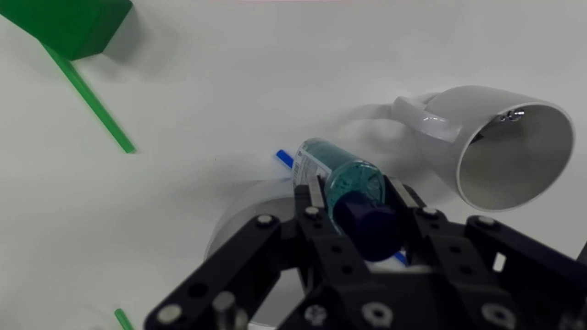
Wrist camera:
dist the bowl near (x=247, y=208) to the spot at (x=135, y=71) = 5.9 in
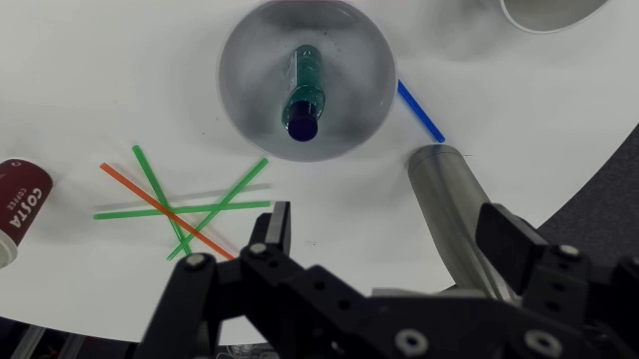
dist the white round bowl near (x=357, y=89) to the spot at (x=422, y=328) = 12.0 in
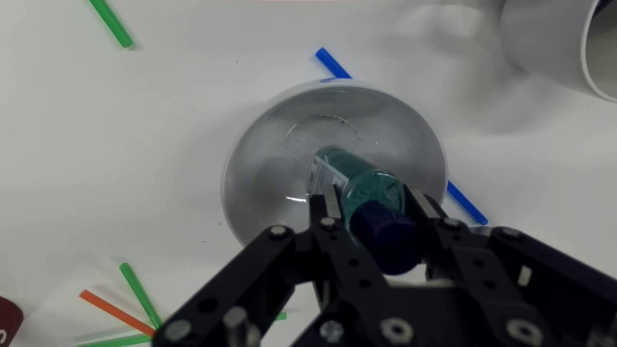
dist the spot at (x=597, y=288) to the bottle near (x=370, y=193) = 3.5 in
